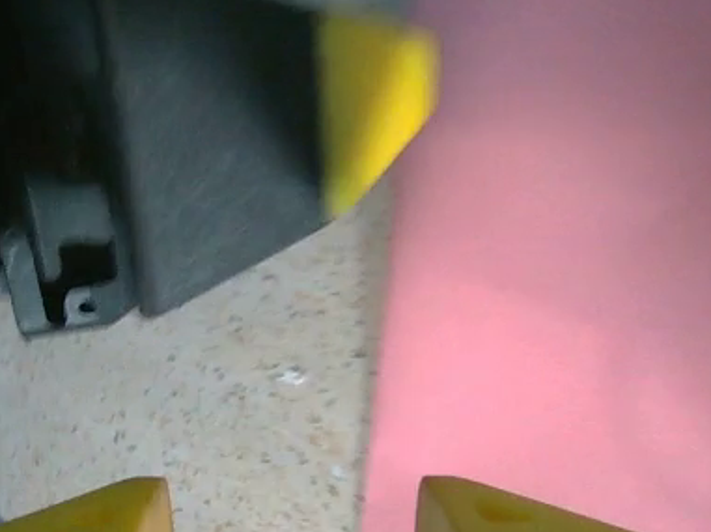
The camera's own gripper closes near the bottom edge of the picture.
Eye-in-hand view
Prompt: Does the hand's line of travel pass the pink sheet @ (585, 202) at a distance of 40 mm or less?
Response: Nope.

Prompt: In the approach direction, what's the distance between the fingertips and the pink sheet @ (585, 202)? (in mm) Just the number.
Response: 109

